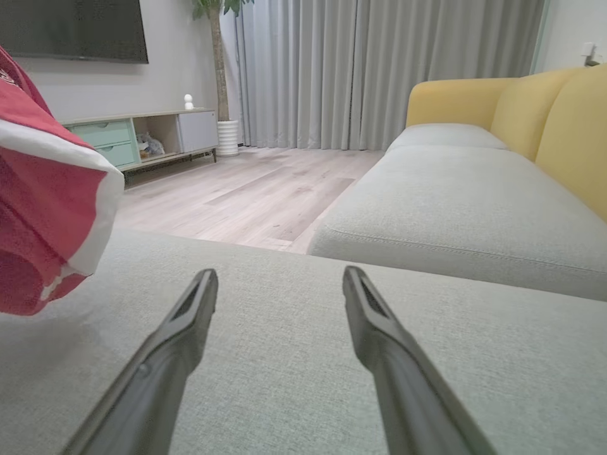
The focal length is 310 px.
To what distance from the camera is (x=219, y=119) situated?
3.374 meters

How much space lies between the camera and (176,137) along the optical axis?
261.4cm

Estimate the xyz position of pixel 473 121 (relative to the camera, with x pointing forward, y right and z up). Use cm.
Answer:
(246.0, 124.7, 77.7)

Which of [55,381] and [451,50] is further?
[451,50]

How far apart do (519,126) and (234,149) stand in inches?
101.69

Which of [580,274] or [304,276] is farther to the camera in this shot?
[580,274]

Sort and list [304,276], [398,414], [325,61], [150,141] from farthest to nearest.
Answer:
[325,61]
[150,141]
[304,276]
[398,414]

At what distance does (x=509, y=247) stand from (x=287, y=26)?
3.718 meters

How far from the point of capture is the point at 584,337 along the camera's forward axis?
0.275m

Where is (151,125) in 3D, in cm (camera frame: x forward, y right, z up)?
(266.6, -131.8, 88.7)

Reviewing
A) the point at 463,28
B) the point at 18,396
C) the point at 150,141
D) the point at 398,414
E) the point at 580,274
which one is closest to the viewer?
the point at 398,414

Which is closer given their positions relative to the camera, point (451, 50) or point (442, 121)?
point (442, 121)

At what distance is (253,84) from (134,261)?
386.0 centimetres

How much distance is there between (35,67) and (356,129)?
286.3 cm

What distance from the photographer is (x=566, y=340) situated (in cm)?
26.9

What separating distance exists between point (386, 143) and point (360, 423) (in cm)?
360.1

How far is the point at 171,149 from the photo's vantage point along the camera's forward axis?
267.2 centimetres

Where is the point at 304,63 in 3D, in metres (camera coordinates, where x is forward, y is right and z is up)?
(3.556, 0.002, 1.788)

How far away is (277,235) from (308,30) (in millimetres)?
2914

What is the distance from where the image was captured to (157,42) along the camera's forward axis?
270.3 centimetres

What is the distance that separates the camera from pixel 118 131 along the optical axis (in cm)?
206.8

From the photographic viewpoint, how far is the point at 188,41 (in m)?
3.037

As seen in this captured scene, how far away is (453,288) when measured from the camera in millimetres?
357
